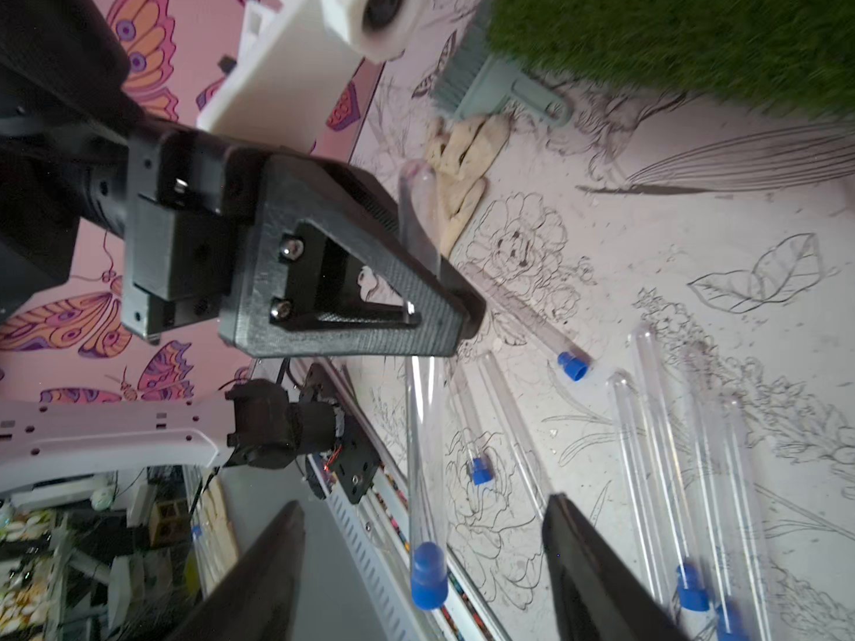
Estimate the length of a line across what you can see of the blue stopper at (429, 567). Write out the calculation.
Actual span ≈ 2.6 cm
Endpoints: (429, 541), (429, 609)
Apparent span = 609 - 541 = 68 px
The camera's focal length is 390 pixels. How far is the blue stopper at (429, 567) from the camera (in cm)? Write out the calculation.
Depth = focal length · actual span / apparent span = 390 · 2.6 / 68 = 14.9 cm
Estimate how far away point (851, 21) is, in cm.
20.5
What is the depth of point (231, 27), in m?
0.55
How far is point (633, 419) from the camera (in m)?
0.28
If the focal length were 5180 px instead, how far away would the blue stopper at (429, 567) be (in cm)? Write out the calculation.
Depth = focal length · actual span / apparent span = 5180 · 2.6 / 68 = 198.1 cm
